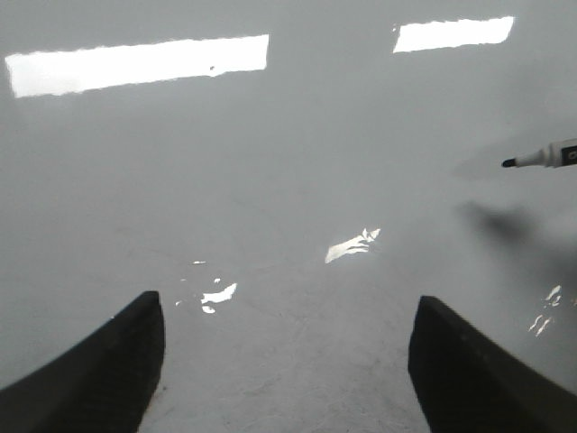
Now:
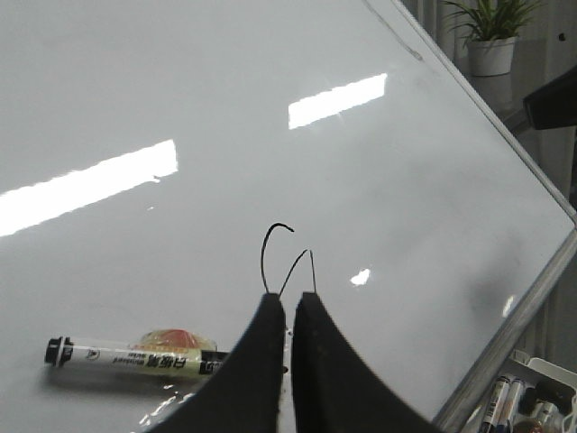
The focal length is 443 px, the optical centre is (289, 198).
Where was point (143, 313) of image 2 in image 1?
[289, 225]
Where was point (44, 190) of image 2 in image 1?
[210, 49]
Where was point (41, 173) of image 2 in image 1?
[210, 27]
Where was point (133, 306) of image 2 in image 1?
[281, 213]
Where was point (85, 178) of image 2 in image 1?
[254, 46]
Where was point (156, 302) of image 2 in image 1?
[303, 216]
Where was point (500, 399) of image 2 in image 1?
out of view
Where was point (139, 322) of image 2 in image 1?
[283, 233]
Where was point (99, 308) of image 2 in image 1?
[246, 206]
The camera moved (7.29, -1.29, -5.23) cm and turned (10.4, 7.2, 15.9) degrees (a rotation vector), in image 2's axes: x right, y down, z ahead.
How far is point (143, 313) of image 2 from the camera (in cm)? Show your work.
Same point in image 1: (289, 225)
Lens distortion: small
With the camera's turn undone = (289, 225) rotated by (-10.4, -7.2, -15.9) degrees = (252, 314)
Disparity in x = 252 - 143 = 109 px
Pixels from centre = 252 - 289 = -37 px
Depth = (focal length * move right - pixels from centre * move ahead) / disparity = (443 * 7.29 - (-37) * (-5.23)) / 109 = (3229.47 - 193.51) / 109 = 3035.96 / 109 = 27.9 cm
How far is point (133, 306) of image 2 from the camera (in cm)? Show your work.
Same point in image 1: (281, 213)
Lens distortion: small
With the camera's turn undone = (281, 213) rotated by (-10.4, -7.2, -15.9) degrees = (241, 304)
Disparity in x = 241 - 133 = 108 px
Pixels from centre = 241 - 289 = -48 px
Depth = (focal length * move right - pixels from centre * move ahead) / disparity = (443 * 7.29 - (-48) * (-5.23)) / 108 = (3229.47 - 251.04) / 108 = 2978.43 / 108 = 27.6 cm
